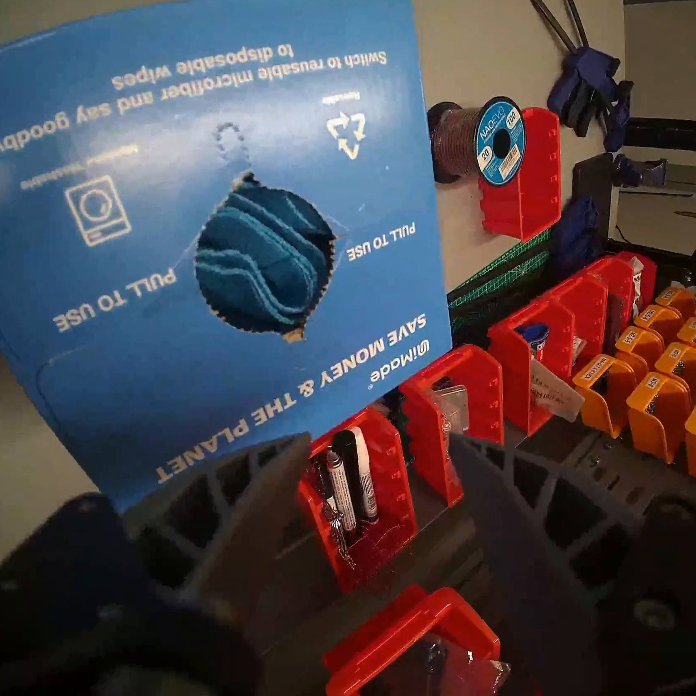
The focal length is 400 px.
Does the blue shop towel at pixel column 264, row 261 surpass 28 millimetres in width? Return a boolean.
True
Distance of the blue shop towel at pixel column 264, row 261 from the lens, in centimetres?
15.0 centimetres.
